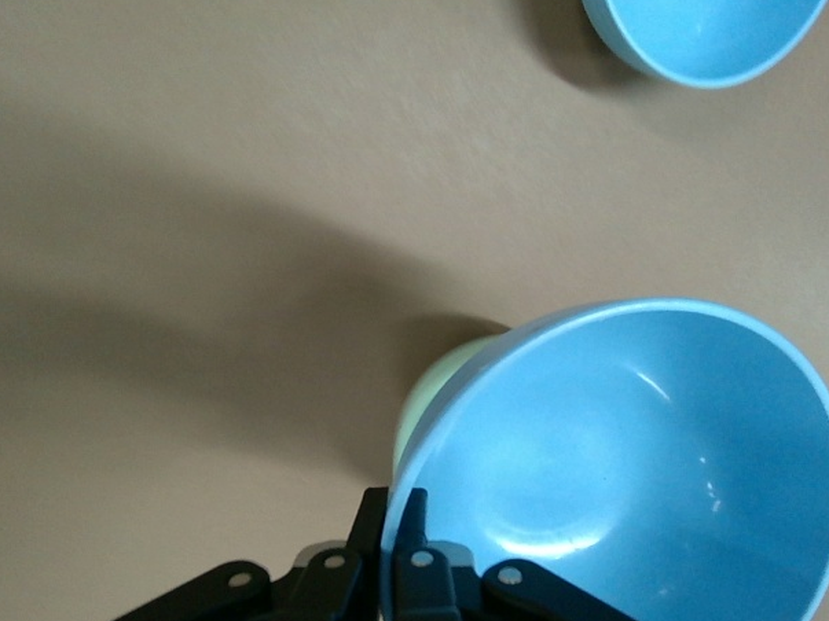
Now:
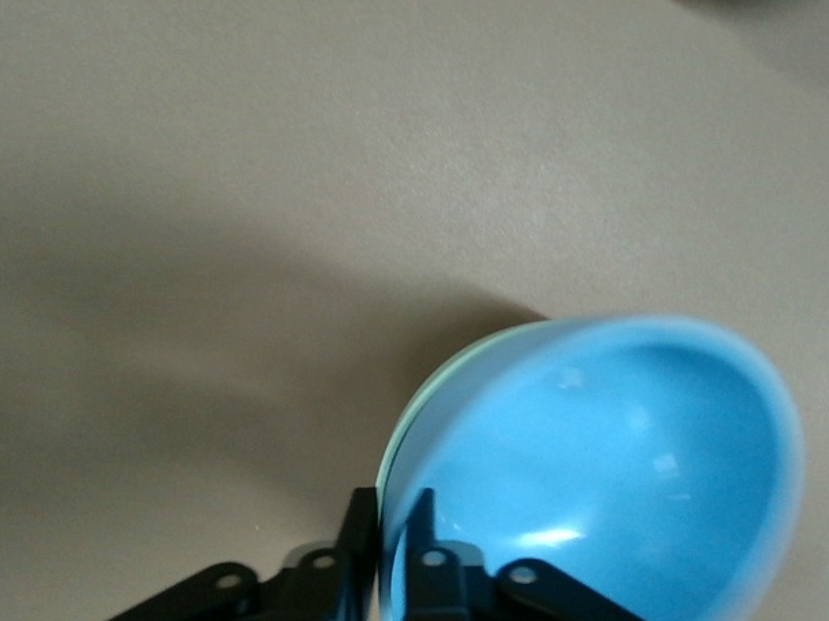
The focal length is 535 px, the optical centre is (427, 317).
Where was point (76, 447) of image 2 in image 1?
[177, 442]
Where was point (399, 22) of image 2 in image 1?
[384, 128]
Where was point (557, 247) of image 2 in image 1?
[503, 273]
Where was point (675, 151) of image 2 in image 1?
[583, 199]
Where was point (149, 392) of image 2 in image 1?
[225, 400]
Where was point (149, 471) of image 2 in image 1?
[229, 453]
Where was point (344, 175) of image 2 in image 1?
[352, 239]
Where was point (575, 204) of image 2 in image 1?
[514, 242]
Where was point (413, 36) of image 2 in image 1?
[394, 137]
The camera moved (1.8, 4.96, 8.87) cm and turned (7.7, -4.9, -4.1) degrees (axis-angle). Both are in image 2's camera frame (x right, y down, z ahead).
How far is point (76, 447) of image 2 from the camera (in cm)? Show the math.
Same point in image 1: (177, 442)
Lens distortion: small
Corrected for the turn = (177, 442) rotated by (-7.7, 4.9, 4.1) degrees = (212, 498)
Shift in x = 212 − 76 = 136 px
Pixels from centre = 212 − 427 = -215 px
Depth = (focal length × move right − pixels from centre × move ahead) ÷ shift = (535 × 1.8 − (-215) × 8.87) ÷ 136 = (963 − (-1907.05)) ÷ 136 = 2870.05 ÷ 136 = 21.1 cm
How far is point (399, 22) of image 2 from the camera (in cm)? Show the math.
Same point in image 1: (384, 128)
Lens distortion: small
Corrected for the turn = (384, 128) rotated by (-7.7, 4.9, 4.1) degrees = (441, 205)
Shift in y = 205 − 22 = 183 px
Pixels from centre = 205 − 317 = -112 px
Depth = (focal length × move down − pixels from centre × move ahead) ÷ shift = (535 × 4.96 − (-112) × 8.87) ÷ 183 = (2653.6 − (-993.44)) ÷ 183 = 3647.04 ÷ 183 = 19.9 cm
